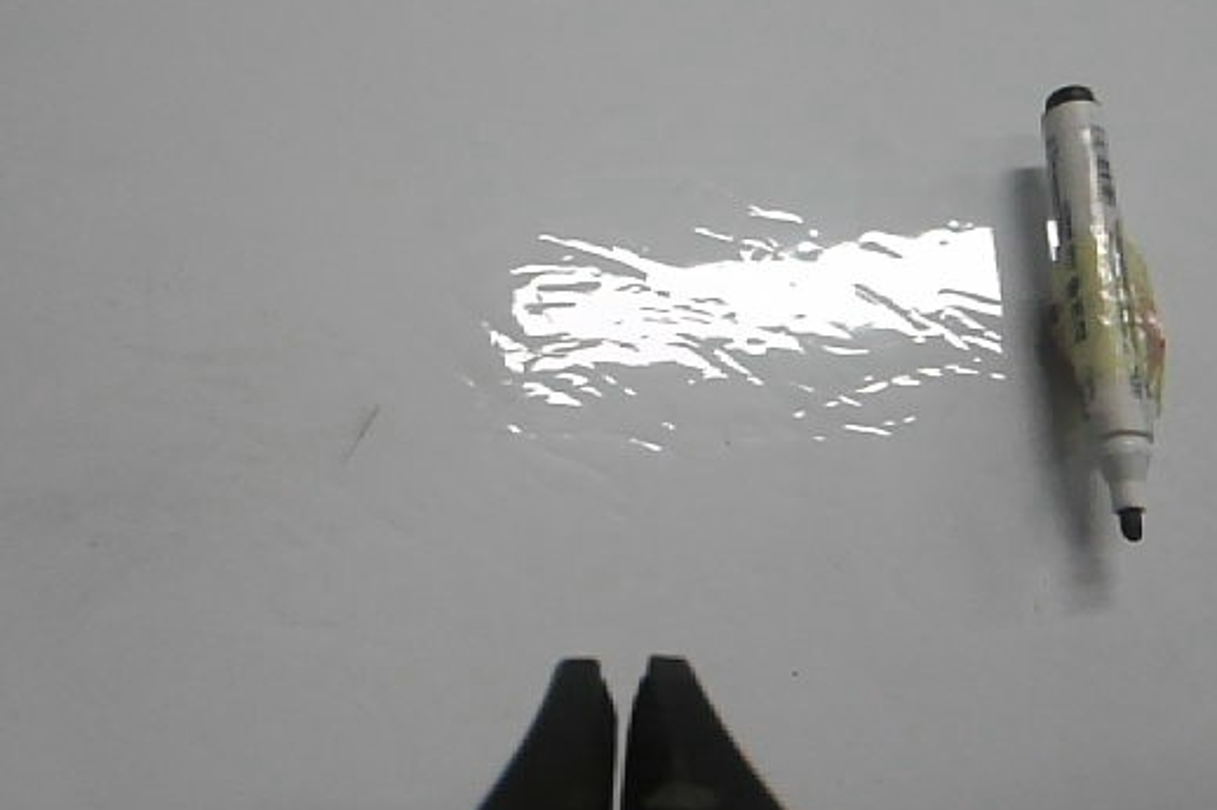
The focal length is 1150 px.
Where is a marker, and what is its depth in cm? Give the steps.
Location: (1103, 289)
Edge pixels: (1057, 325), (1155, 300)
Apparent size = sqrt((1155 - 1057)^2 + (325 - 300)^2) = 101 px
Actual size: about 2.7 cm
Distance from the camera = focal length * actual size / apparent size = 1150 * 2.7 / 101 = 30.7 cm
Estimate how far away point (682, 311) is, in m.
0.310
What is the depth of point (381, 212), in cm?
31.4
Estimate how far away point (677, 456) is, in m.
0.292
